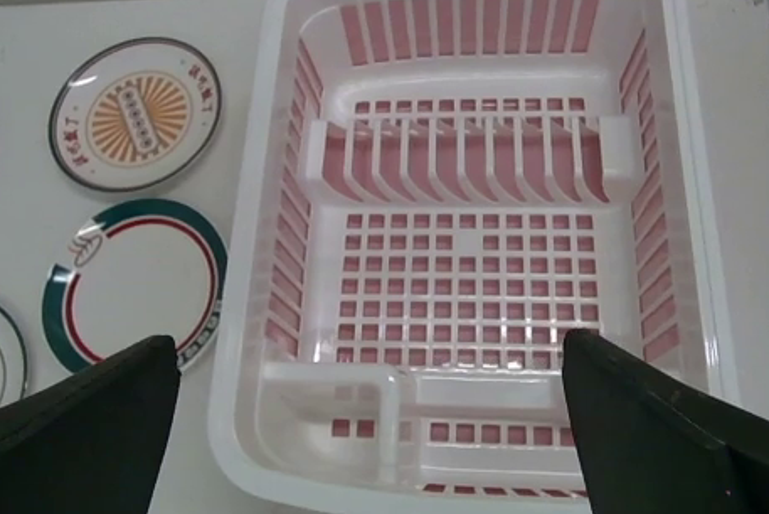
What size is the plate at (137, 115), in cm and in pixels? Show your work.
Real size ≈ 17.8 cm
Edges: (54, 155), (217, 74)
Size in pixels = sqrt((217 - 54)^2 + (155 - 74)^2) = 182 px
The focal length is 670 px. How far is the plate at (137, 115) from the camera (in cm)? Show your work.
Depth = focal length * real size / size in pixels = 670 * 17.8 / 182 = 65.5 cm
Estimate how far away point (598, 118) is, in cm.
55.4
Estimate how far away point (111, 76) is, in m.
0.687
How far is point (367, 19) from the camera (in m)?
0.570
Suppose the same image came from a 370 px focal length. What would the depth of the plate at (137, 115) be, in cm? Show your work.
Depth = focal length * real size / size in pixels = 370 * 17.8 / 182 = 36.2 cm
